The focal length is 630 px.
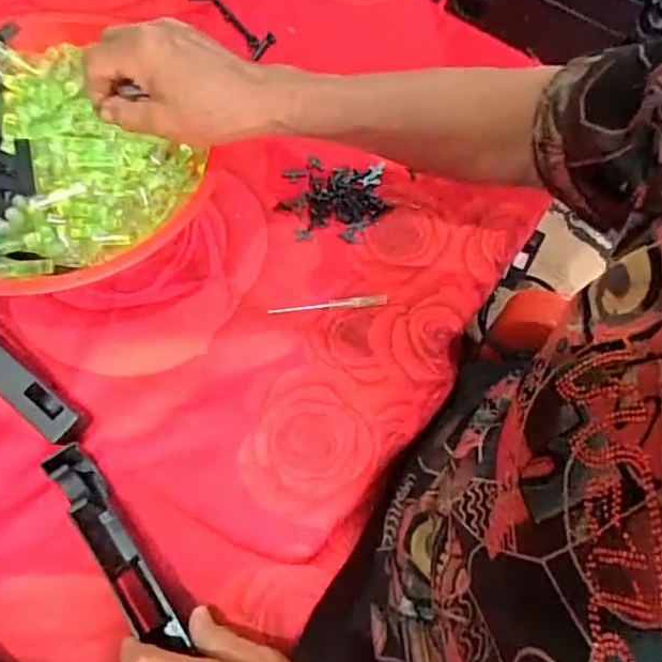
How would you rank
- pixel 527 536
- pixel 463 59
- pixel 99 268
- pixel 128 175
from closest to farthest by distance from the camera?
pixel 527 536, pixel 99 268, pixel 128 175, pixel 463 59

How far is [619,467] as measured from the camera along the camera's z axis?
0.764 ft

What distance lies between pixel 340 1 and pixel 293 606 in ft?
1.843

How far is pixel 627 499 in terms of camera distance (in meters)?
0.224

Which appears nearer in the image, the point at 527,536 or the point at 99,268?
the point at 527,536

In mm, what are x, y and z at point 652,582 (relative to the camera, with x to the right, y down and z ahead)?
(105, 82, 204)

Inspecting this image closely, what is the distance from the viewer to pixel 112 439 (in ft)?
1.356

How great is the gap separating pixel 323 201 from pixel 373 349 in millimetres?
141

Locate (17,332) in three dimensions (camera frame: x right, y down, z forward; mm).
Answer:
(-220, 1, 442)

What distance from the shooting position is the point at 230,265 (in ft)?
1.613

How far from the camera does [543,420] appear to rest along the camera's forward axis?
10.80 inches

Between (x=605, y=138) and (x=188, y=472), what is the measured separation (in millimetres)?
315

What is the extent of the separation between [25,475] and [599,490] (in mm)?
343

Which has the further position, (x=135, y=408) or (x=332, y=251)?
(x=332, y=251)

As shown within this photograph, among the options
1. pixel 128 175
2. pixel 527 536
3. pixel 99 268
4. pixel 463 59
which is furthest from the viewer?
pixel 463 59

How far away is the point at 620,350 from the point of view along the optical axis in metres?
0.248

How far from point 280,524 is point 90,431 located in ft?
0.457

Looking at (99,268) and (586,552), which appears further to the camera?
(99,268)

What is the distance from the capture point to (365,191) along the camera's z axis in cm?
52.8

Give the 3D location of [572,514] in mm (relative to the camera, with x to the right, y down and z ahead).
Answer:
(96, 73, 248)

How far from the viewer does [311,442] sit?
429mm

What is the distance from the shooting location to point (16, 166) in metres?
0.454

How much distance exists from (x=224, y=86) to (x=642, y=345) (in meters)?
0.275
